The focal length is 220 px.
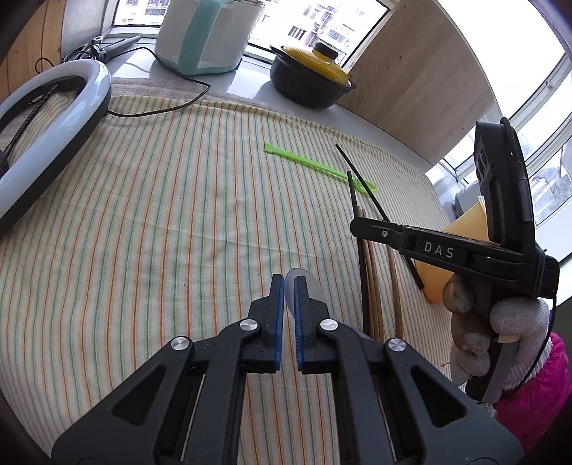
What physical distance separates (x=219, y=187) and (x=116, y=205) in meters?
0.093

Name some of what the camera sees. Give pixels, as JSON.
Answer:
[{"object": "clear plastic spoon", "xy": [314, 285]}]

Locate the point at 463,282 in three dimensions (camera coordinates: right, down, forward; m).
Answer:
(0.129, 0.042, 0.118)

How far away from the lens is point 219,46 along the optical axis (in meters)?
0.239

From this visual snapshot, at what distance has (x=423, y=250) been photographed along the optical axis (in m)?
0.112

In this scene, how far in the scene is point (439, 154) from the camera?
66.3 centimetres

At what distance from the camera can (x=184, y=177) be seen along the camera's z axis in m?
0.176

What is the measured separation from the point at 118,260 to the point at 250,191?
13.1cm

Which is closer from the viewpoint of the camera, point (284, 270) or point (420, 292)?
point (284, 270)

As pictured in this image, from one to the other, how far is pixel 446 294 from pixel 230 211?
7.43 inches

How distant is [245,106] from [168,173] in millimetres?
156

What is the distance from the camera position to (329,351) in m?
0.066

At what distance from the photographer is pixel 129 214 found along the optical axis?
0.446 ft

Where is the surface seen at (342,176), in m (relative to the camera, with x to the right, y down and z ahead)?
(0.076, -0.066, 0.286)

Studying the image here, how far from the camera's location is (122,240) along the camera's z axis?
4.92 inches

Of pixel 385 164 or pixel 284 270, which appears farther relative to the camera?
pixel 385 164

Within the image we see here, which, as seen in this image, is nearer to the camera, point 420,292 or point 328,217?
point 328,217

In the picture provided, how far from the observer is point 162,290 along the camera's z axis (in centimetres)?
12.7
